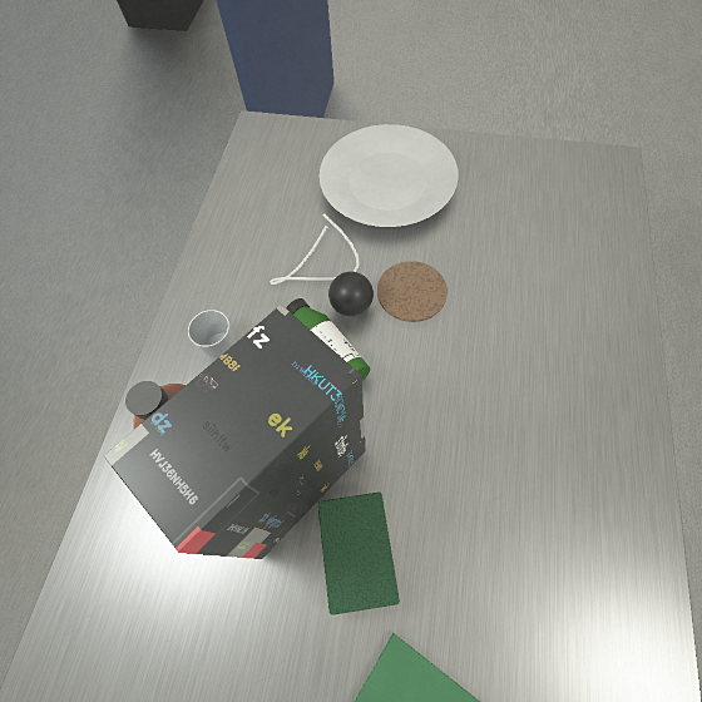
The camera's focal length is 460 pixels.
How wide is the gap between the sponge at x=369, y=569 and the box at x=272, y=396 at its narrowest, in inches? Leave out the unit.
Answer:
0.3
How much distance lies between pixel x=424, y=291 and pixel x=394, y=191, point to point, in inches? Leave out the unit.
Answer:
7.1
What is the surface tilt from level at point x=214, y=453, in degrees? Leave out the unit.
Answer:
0
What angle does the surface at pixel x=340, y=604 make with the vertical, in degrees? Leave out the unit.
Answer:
90
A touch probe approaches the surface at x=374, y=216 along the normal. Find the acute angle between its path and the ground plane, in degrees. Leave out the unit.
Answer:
69
